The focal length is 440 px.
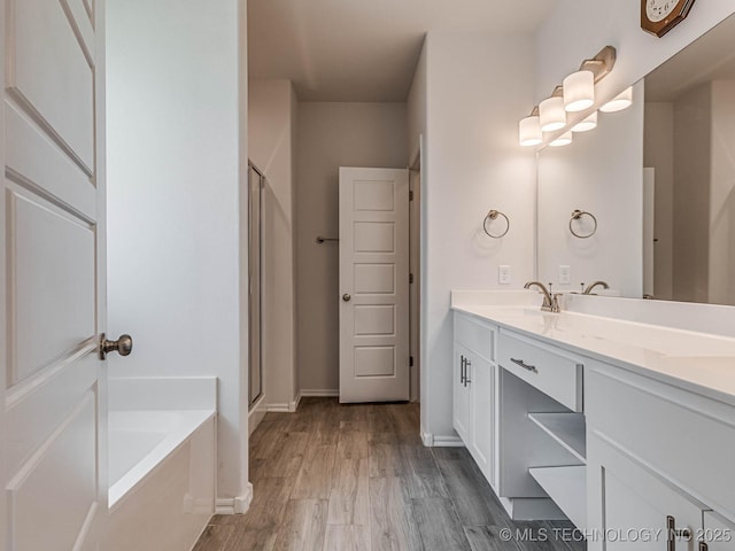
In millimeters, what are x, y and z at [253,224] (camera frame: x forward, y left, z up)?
(2961, 770, 344)

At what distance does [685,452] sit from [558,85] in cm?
220

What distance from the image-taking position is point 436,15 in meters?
2.58

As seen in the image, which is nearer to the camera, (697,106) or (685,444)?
(685,444)

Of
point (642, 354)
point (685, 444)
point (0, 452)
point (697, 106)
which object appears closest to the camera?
point (0, 452)

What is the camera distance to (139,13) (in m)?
1.92

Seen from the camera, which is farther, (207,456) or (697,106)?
(207,456)

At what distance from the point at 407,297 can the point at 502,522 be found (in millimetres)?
2117

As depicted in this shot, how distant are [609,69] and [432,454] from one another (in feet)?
7.23

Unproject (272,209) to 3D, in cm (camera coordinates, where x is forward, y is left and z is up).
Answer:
(343, 74, 52)

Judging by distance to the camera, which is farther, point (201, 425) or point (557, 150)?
point (557, 150)

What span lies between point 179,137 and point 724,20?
2.03 m

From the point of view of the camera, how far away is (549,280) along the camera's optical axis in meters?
2.53

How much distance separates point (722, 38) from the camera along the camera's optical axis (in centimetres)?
139

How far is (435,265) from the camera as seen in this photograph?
2725 mm

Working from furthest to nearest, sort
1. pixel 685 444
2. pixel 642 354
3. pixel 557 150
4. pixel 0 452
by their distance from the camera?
pixel 557 150, pixel 642 354, pixel 685 444, pixel 0 452

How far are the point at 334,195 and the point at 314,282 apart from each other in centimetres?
81

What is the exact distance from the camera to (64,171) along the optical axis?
0.77m

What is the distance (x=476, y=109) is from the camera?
274cm

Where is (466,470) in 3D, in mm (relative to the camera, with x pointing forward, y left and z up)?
(2369, -535, -1049)

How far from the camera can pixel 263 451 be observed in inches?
104

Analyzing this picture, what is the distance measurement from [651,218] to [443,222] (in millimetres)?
1209

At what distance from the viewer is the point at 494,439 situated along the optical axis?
6.31 feet
